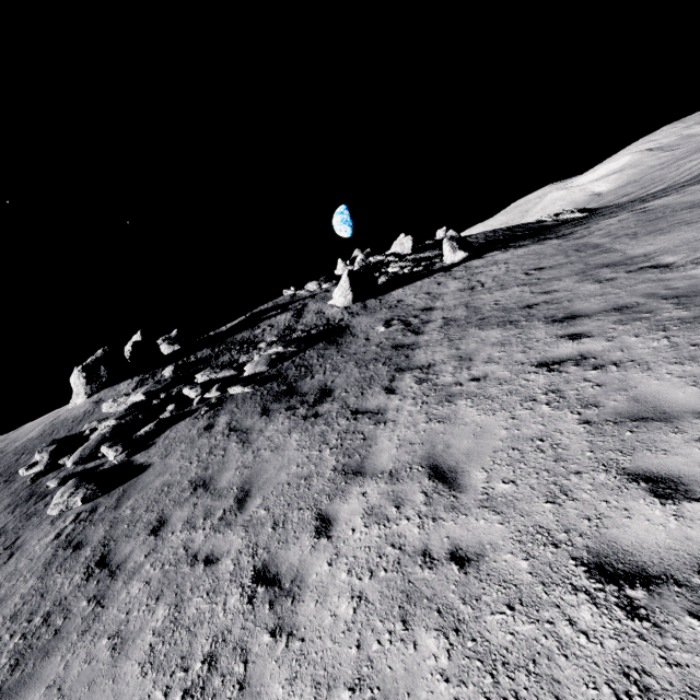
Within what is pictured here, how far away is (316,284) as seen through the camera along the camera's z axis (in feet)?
89.6

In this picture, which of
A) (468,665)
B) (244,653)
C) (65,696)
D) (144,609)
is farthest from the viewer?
(144,609)

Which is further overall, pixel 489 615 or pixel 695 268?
pixel 695 268

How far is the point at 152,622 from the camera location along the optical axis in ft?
16.2

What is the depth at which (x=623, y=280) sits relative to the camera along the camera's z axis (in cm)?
862

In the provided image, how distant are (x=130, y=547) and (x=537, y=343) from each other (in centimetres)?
917

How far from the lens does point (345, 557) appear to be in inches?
178

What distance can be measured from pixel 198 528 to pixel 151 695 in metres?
2.78

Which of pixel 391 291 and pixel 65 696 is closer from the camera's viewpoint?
pixel 65 696

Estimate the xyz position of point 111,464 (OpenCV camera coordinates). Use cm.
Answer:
(-762, 365, 1116)

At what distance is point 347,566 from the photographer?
4359mm

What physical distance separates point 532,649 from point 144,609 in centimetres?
538

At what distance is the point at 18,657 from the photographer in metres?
5.33

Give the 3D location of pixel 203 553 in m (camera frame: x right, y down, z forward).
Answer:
(-2.43, 3.40, 5.84)

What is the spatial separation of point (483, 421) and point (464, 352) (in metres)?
3.36

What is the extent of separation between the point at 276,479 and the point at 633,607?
5.77 m

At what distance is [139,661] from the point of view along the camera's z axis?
443cm

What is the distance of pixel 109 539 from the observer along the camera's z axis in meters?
7.36

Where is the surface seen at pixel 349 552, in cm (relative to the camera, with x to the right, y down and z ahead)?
(-1, 263, 454)

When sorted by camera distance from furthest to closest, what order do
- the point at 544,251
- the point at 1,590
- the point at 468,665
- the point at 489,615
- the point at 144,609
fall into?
the point at 544,251
the point at 1,590
the point at 144,609
the point at 489,615
the point at 468,665

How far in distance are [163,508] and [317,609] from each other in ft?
17.6

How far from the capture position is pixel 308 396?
10695 millimetres
